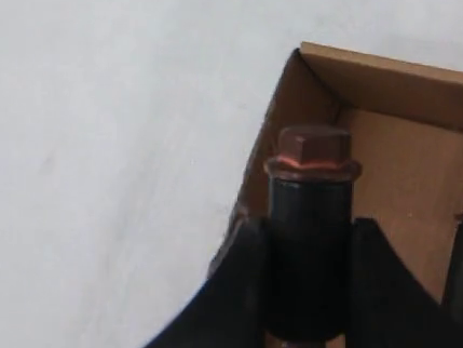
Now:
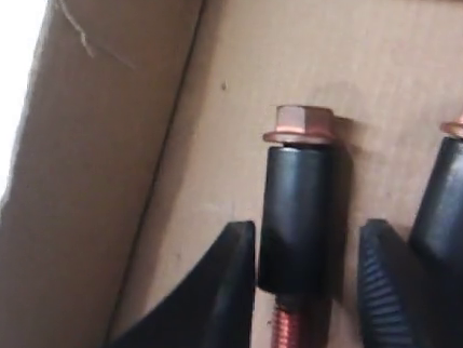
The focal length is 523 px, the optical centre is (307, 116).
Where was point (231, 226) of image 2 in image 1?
on the gripper
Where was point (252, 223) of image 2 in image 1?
on the gripper
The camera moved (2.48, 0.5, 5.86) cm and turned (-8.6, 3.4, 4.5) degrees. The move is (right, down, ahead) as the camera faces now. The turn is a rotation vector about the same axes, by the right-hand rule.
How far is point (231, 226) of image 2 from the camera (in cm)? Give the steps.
Match in image 1: it moves with the camera, so can't triangulate
Depth ≈ 11.1 cm
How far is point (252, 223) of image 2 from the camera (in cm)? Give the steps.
Match in image 1: it moves with the camera, so can't triangulate
Depth ≈ 11.5 cm
